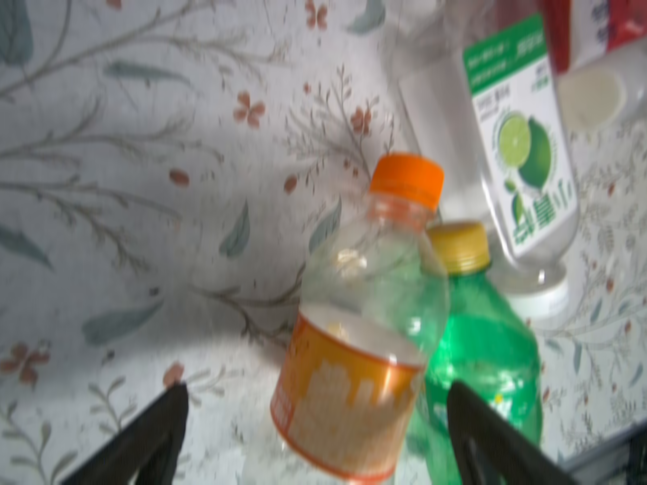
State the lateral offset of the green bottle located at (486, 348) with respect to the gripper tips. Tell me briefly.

7.6 cm to the right or so.

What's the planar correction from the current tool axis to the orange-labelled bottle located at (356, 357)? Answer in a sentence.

Move 1.5 cm to the right and 1.4 cm up to align with the orange-labelled bottle located at (356, 357).

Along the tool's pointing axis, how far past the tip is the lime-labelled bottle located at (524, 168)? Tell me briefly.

7.1 cm in the pointing direction.

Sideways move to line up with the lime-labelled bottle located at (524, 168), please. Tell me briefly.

10.3 cm to the right or so.

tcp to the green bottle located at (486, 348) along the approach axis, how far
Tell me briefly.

2.6 cm forward.

